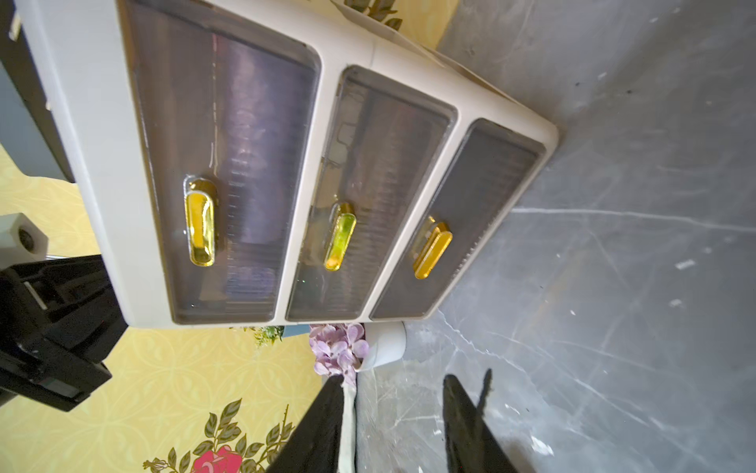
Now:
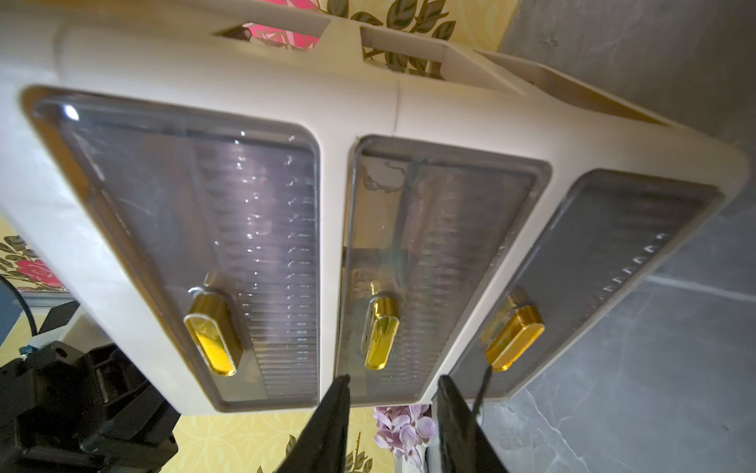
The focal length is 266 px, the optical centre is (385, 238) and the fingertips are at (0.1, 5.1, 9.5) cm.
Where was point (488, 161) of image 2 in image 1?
[423, 101]
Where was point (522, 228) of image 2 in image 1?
[440, 156]
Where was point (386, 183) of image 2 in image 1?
[358, 106]
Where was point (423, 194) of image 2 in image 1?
[381, 120]
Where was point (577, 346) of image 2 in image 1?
[472, 266]
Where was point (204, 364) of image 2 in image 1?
[184, 252]
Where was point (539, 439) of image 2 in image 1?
[445, 342]
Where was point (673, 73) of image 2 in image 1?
[533, 82]
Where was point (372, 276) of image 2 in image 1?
[335, 189]
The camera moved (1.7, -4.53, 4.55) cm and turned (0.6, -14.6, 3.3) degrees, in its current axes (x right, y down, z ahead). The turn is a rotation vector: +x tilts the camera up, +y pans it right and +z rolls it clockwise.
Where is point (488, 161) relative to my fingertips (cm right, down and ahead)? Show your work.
Same point in image 1: (423, 101)
Lens distortion: small, but non-square pixels can throw off triangulation
Estimated depth ≈ 7.7 cm
Right of the camera = (x - centre x) * depth / focal length = (488 - 385) * 7.7 / 266 = 3.0 cm
Down from the camera = (y - centre y) * depth / focal length = (161 - 238) * 7.7 / 266 = -2.2 cm
Offset = (right, down, depth) - fingertips = (3.0, -2.2, 7.7) - (0.1, 5.1, 9.5) = (2.9, -7.3, -1.8) cm
Would closing now pinch that exact spot? no
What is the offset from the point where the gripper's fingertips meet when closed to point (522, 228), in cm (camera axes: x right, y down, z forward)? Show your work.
Same point in image 1: (440, 156)
Lens distortion: small, but non-square pixels can throw off triangulation
Estimated depth ≈ 9.0 cm
Right of the camera = (x - centre x) * depth / focal length = (522 - 385) * 9.0 / 266 = 4.6 cm
Down from the camera = (y - centre y) * depth / focal length = (228 - 238) * 9.0 / 266 = -0.3 cm
Offset = (right, down, depth) - fingertips = (4.6, -0.3, 9.0) - (0.1, 5.1, 9.5) = (4.5, -5.4, -0.5) cm
Would closing now pinch that exact spot? no
